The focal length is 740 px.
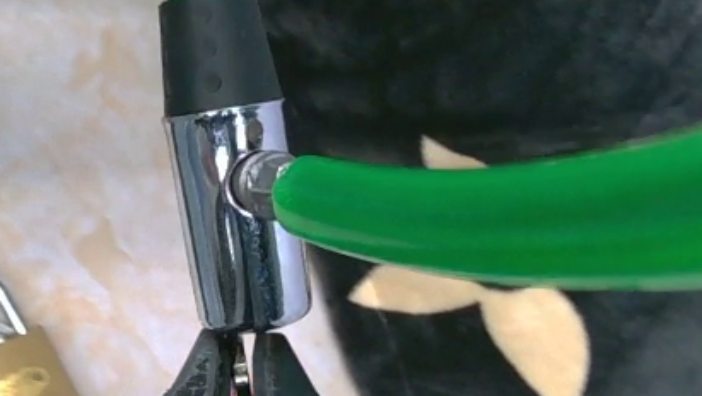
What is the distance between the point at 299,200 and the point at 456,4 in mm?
295

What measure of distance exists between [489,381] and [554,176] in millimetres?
352

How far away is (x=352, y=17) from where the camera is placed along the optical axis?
1.314 ft

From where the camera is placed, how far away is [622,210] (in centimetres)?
6.4

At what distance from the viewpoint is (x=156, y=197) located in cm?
43.3

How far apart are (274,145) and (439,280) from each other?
29.5cm

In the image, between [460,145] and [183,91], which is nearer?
[183,91]

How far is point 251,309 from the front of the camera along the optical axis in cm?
12.7

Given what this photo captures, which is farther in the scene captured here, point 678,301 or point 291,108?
point 291,108

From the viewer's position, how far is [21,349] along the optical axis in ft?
1.152

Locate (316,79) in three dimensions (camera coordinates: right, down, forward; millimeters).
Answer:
(-21, -67, 429)

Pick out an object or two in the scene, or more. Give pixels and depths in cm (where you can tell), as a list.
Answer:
- lock barrel [236,238]: 12.5 cm
- green cable lock [607,195]

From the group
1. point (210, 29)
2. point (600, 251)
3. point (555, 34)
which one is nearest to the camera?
point (600, 251)

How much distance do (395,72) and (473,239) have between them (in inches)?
12.79

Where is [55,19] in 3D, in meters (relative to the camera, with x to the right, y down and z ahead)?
(-0.178, -0.108, 0.434)

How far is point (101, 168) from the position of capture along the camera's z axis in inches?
16.55

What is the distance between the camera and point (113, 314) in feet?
1.304

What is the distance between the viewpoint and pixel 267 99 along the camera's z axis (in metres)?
0.125
